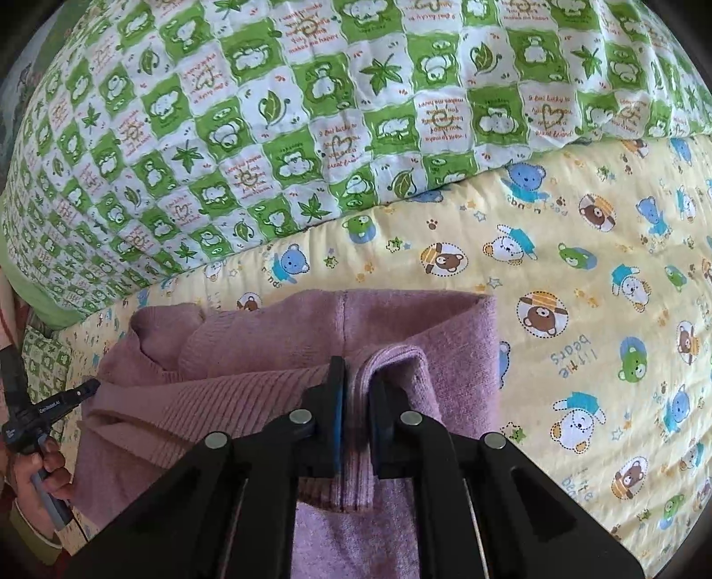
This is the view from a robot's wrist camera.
Operator: Camera-to-pixel (308, 162) range? In inches, please. Leave out the unit.
Robot: 7.2
Operator: Which would the camera see as farther away: pixel (122, 367) or pixel (447, 182)?
Robot: pixel (122, 367)
Operator: Determine whether pixel (465, 367) is located at a distance greater than 2.5 inches from the camera. Answer yes or no.
Robot: yes
Operator: Quick check: how far is pixel (122, 367) from pixel (250, 181)? In inches, please. Leave out the unit.
Robot: 10.8
Operator: Pixel (139, 250) or pixel (250, 181): which one is farther away from the camera?
Robot: pixel (139, 250)
Operator: How far off is pixel (466, 283) from whoever took this picture? In inches, please. Leave out the unit.
Robot: 6.2
Operator: Measure the straight-line distance from pixel (447, 182) to pixel (308, 162). In inches, please. Leave out the unit.
Robot: 4.0
